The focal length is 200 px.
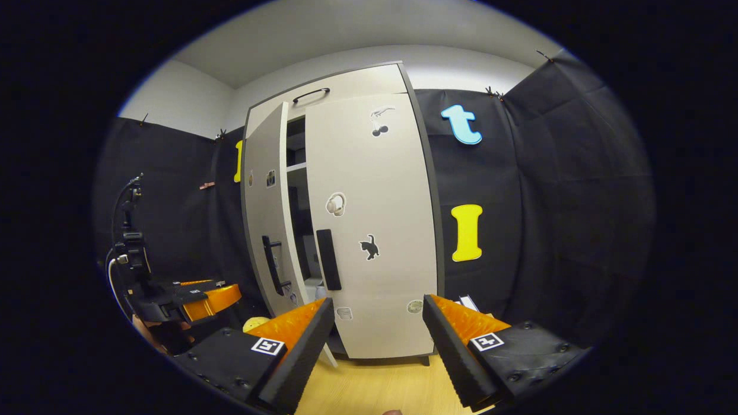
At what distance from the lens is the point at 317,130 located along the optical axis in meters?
0.422

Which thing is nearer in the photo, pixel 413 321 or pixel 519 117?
pixel 413 321

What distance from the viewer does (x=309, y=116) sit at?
43.0cm

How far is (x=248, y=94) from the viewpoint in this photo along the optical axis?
100.2 centimetres

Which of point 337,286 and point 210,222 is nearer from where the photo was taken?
point 337,286

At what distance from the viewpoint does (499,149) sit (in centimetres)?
84.6

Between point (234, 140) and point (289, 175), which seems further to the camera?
point (234, 140)

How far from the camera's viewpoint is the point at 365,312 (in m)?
0.400

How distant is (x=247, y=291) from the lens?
35.46 inches

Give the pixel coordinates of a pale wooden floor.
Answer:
(372, 387)

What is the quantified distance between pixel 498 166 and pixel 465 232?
45.0 centimetres

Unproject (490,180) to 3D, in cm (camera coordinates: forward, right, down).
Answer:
(85.8, 64.7, -16.9)

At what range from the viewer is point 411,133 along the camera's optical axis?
39.1cm

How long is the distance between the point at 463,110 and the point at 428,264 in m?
1.030

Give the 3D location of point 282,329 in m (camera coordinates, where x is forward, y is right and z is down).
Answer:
(0.082, -0.052, 0.081)

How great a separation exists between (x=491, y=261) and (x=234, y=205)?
1522 millimetres

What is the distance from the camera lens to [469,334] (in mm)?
68

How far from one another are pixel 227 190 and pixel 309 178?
901mm
